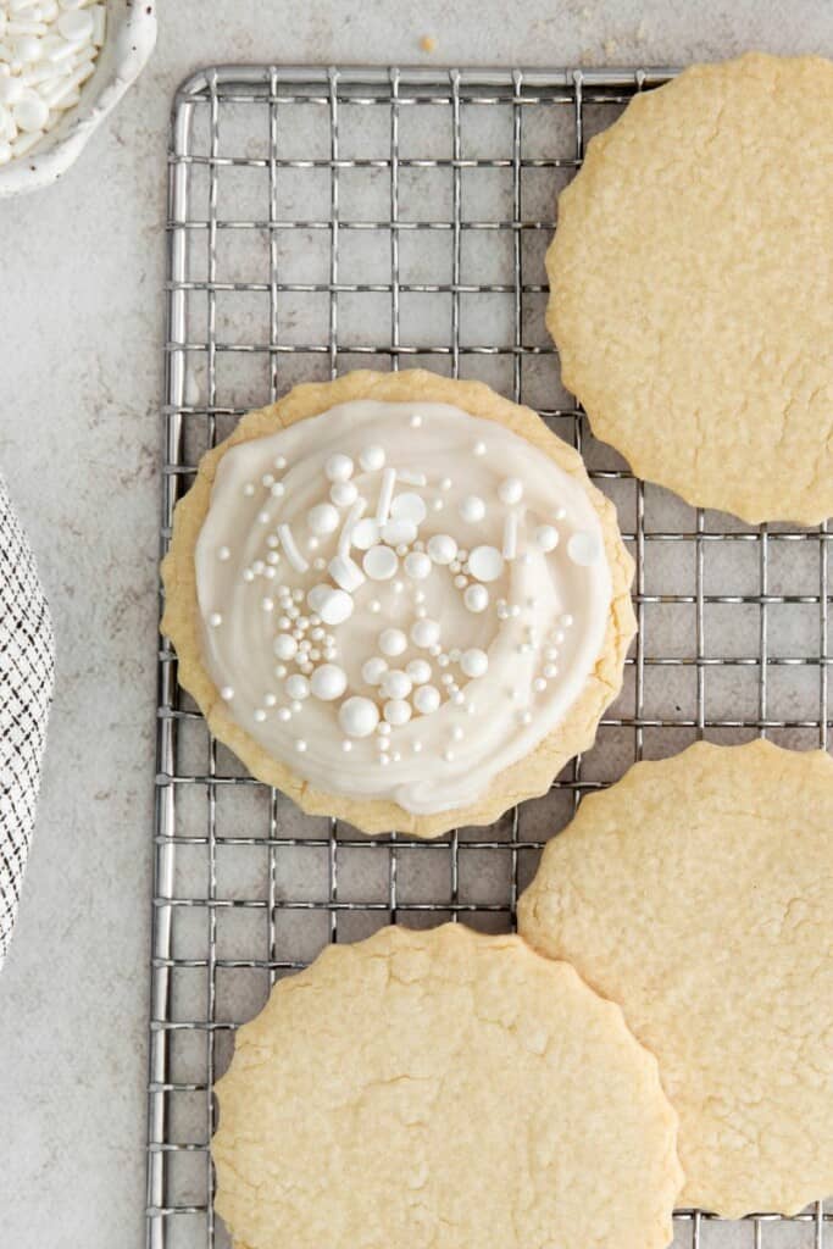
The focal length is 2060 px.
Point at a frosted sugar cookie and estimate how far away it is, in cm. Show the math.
Pixel: (399, 600)
Edges: (200, 465), (593, 734)
Apparent size = √((593 − 200)² + (734 − 465)²) = 476 px
Real size ≈ 7.6 cm
Depth = focal length × real size / apparent size = 2060 × 7.6 / 476 = 32.9 cm
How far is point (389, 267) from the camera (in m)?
0.350
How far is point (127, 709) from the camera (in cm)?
35.1
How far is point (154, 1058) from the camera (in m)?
0.345
